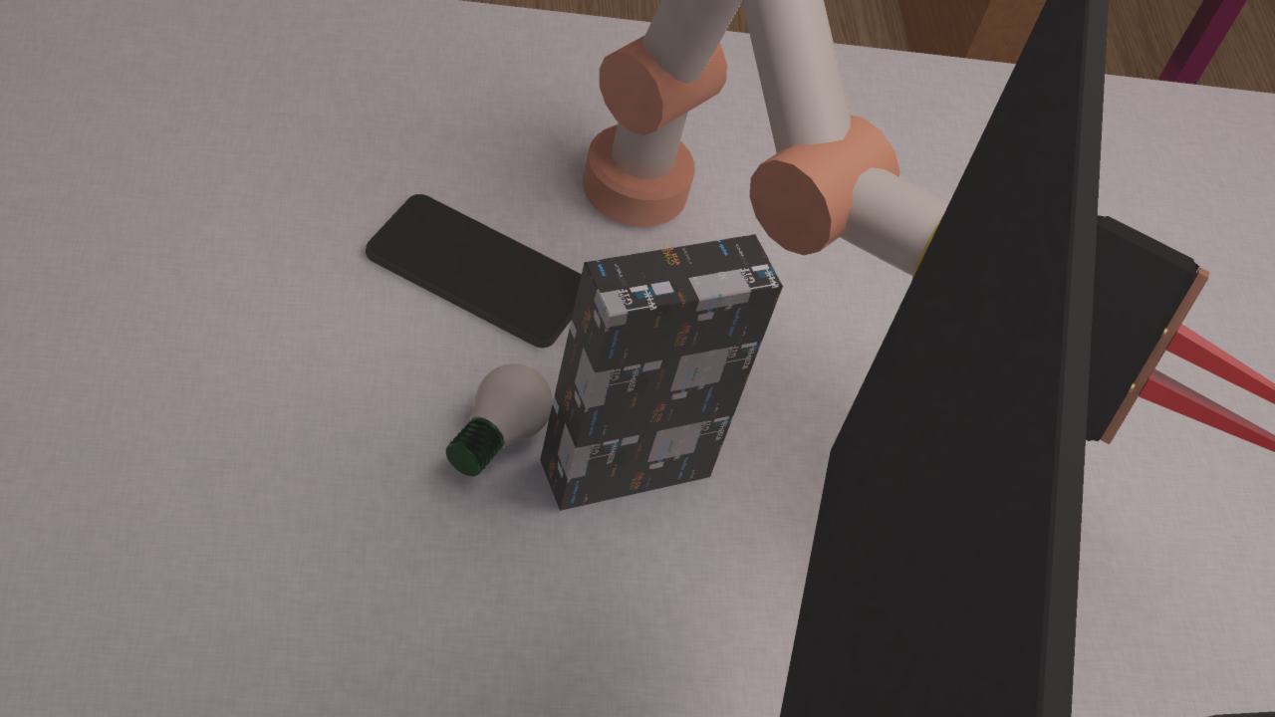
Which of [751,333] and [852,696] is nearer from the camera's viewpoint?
[852,696]

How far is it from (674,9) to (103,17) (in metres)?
0.451

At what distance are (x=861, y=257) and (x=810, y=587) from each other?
41.1cm

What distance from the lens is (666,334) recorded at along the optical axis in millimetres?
810

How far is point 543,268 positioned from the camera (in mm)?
1030

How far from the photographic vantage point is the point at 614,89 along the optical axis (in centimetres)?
100.9

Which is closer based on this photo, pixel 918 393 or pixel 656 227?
pixel 918 393

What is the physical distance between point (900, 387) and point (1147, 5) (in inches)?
81.04

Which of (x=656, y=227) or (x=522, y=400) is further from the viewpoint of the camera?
(x=656, y=227)

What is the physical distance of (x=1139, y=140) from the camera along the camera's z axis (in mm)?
1241

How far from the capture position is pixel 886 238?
838 millimetres

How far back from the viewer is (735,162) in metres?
1.140

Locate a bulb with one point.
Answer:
(501, 416)

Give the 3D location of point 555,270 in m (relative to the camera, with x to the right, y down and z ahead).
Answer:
(-0.056, -0.060, 1.030)

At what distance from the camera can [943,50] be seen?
7.052 ft

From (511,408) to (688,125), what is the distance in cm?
34.0

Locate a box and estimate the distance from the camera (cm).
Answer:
[655, 367], 83.3 cm

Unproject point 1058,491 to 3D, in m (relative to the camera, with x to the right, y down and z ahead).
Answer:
(0.105, 0.033, 0.379)

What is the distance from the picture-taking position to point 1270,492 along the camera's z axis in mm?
1031
